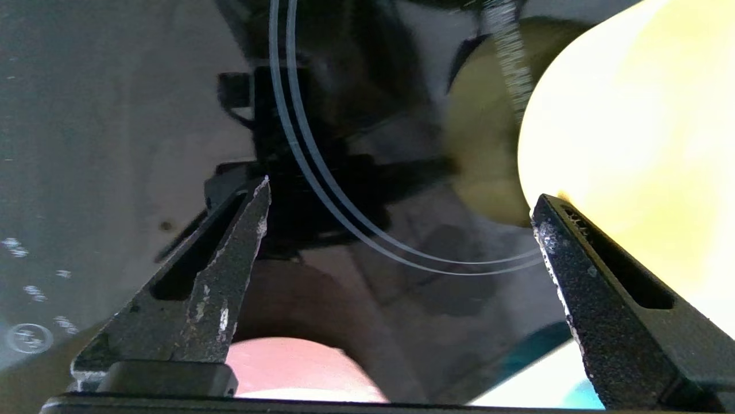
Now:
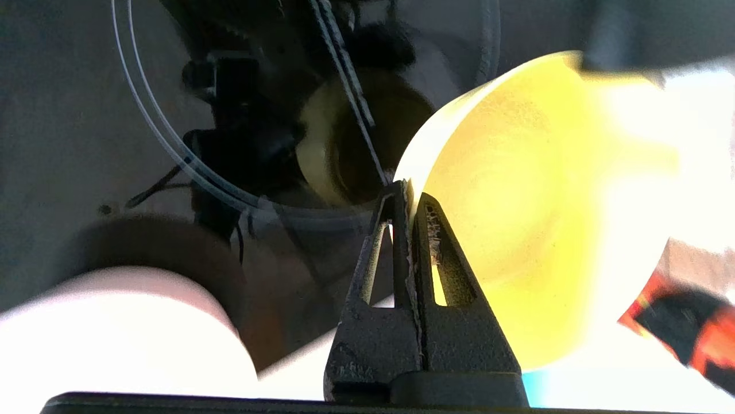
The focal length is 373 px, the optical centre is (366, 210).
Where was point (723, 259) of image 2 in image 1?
out of view
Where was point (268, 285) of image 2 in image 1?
[417, 330]
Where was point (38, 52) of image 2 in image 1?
[191, 64]
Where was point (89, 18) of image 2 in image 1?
[247, 19]
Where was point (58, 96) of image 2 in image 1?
[208, 116]
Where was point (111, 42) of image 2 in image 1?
[266, 48]
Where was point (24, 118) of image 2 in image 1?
[172, 144]
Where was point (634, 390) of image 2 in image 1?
out of view
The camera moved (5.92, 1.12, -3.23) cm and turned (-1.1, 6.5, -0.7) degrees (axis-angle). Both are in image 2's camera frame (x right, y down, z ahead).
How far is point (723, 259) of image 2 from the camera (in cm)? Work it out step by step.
Match in image 1: out of view, so can't triangulate
Depth ≈ 30.8 cm
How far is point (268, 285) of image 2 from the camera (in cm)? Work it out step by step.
Match in image 1: (417, 330)
Lens distortion: small
With the camera's turn undone = (417, 330) rotated by (1.1, -6.5, 0.7) degrees = (373, 321)
Parallax in x = 373 − 268 = 105 px
Pixels from centre = 373 − 366 = 7 px
Depth = (focal length × move right − pixels from centre × move ahead) ÷ parallax = (373 × 5.92 − 7 × (-3.23)) ÷ 105 = (2208.16 − (-22.61)) ÷ 105 = 2230.77 ÷ 105 = 21.2 cm
